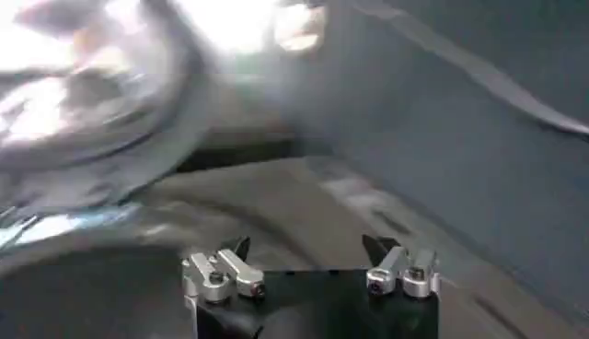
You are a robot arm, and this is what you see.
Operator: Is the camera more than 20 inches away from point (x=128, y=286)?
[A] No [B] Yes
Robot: [A] No
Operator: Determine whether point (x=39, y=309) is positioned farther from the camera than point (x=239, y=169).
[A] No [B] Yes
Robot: [A] No
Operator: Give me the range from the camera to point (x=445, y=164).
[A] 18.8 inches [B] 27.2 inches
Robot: [A] 18.8 inches
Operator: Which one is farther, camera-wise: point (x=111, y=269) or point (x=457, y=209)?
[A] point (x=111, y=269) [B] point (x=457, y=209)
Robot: [B] point (x=457, y=209)
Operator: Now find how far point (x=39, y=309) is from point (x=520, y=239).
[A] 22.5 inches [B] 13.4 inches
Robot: [A] 22.5 inches
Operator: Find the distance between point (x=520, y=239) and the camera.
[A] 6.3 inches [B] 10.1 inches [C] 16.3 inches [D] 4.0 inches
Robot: [C] 16.3 inches
